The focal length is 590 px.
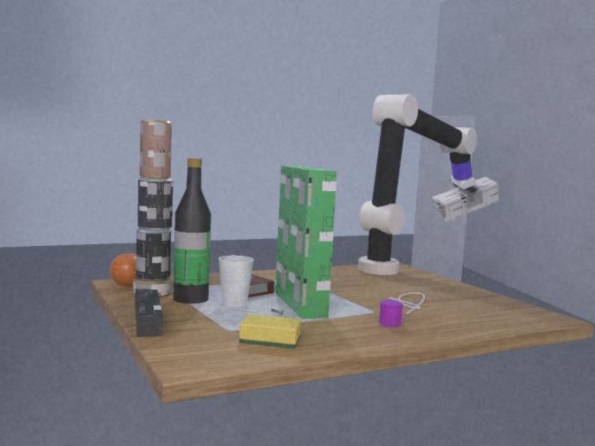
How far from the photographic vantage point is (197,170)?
1209 mm

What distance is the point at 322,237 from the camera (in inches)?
45.13

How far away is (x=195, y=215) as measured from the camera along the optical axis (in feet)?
3.928

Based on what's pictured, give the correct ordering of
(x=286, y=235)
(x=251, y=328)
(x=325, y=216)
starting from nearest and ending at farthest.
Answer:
(x=251, y=328), (x=325, y=216), (x=286, y=235)

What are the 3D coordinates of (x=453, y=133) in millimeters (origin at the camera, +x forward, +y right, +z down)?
(1836, 482, -277)

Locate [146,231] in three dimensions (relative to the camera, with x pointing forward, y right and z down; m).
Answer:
(1.237, -0.321, 0.018)

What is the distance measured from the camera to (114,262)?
131.2 centimetres

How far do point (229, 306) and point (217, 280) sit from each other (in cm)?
24.0

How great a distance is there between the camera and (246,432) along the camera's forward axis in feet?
6.839

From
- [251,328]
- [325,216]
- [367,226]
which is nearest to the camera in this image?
[251,328]

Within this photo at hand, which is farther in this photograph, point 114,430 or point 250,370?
point 114,430

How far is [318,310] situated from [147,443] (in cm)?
112.3

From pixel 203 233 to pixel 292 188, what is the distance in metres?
0.208

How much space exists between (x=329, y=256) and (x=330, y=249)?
14 mm

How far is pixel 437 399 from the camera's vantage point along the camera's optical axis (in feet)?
8.086

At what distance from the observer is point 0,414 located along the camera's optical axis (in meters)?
2.097

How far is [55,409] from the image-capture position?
85.23 inches

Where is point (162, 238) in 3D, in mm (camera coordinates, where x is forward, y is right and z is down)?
(1246, -289, 33)

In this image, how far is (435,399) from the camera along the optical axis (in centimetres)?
246.3

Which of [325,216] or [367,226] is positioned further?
[367,226]

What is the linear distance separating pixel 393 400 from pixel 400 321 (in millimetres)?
1404

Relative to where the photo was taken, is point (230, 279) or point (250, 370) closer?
point (250, 370)

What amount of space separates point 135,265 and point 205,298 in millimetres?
195
